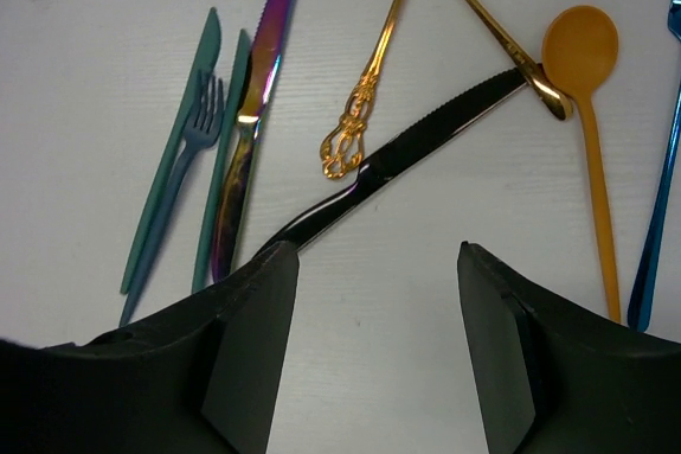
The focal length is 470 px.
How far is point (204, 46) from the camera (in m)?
0.287
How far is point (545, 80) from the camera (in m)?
0.251
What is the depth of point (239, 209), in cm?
28.2
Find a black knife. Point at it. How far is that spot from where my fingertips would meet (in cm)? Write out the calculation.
Where the fingertips would meet: at (375, 253), depth ≈ 14.9 cm
Black knife: at (462, 112), depth ≈ 26.0 cm
Ahead = object depth - fingertip depth = 26.0 - 14.9 = 11.1 cm
Right of the fingertips ≈ 4.9 cm
Down from the fingertips ≈ -6.3 cm
Straight-line distance = √(ahead² + right² + down²) = √(11.1² + 4.9² + (-6.3)²) = 13.7 cm
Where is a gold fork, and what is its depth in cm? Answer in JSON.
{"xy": [359, 101], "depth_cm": 27.1}
